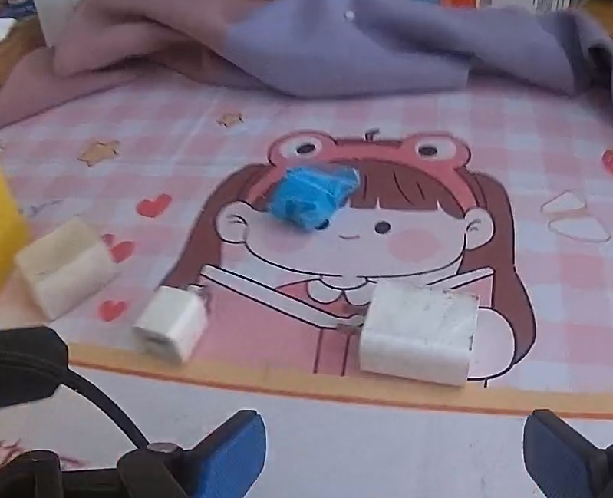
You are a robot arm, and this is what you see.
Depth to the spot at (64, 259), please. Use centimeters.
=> 31.3 centimeters
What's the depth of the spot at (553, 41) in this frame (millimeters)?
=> 424 millimeters
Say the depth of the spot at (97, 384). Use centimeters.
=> 28.3 centimeters
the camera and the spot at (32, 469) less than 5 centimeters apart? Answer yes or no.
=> no
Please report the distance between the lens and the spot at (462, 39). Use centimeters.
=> 43.5 centimeters
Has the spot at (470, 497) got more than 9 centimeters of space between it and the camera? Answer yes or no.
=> yes
